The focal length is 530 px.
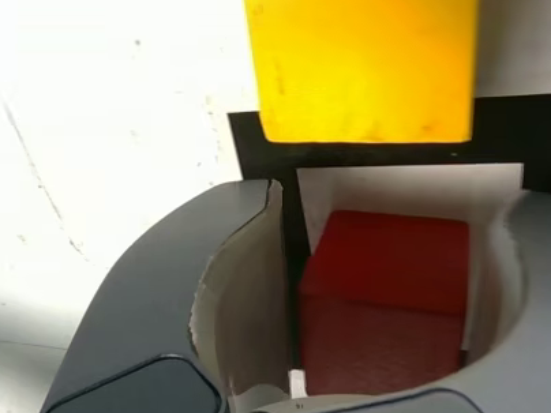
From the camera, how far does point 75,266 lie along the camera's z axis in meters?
0.21

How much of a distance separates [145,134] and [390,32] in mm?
97

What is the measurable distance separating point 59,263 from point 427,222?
0.480ft

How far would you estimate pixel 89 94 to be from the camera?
16.7 cm

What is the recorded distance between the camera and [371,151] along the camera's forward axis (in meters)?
0.15

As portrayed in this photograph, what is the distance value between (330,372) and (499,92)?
83 mm

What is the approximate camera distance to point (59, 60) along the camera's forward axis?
163mm

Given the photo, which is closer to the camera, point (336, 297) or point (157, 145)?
point (336, 297)

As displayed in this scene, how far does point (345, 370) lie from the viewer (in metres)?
0.14

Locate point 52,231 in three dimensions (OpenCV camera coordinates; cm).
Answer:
(-8.6, 1.0, 20.5)

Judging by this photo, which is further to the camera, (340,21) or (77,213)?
(77,213)

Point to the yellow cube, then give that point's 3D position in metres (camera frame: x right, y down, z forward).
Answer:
(362, 23), at (0.015, -0.032, 0.094)

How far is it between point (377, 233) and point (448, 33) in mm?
69

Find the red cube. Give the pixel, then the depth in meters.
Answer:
[386, 296], 0.126 meters

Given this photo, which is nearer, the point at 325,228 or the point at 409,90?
the point at 409,90

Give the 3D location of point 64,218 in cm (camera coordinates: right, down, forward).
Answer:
(-7.9, 0.5, 19.9)

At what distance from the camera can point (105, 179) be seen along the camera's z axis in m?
0.18

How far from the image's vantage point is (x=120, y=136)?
0.562 feet

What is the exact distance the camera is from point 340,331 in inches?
5.18
